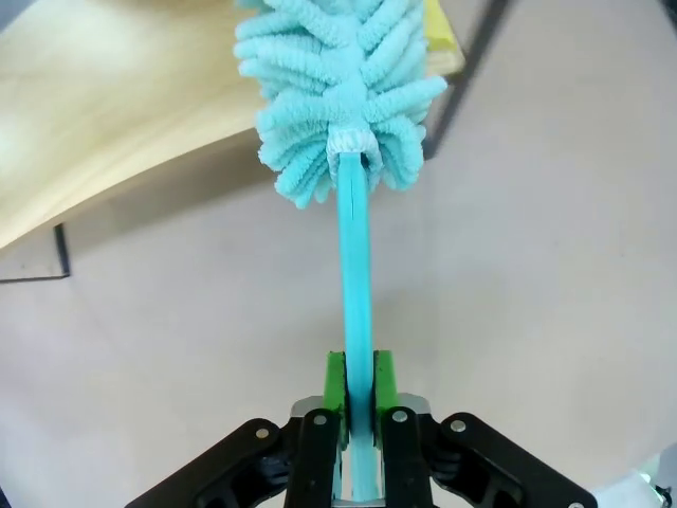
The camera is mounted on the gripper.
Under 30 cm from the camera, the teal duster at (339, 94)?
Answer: yes
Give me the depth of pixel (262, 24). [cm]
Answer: 12.0 cm
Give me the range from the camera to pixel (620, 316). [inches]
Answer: 10.9 in
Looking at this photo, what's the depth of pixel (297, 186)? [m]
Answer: 0.142 m
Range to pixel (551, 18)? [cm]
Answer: 27.6 cm
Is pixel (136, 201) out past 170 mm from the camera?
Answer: yes
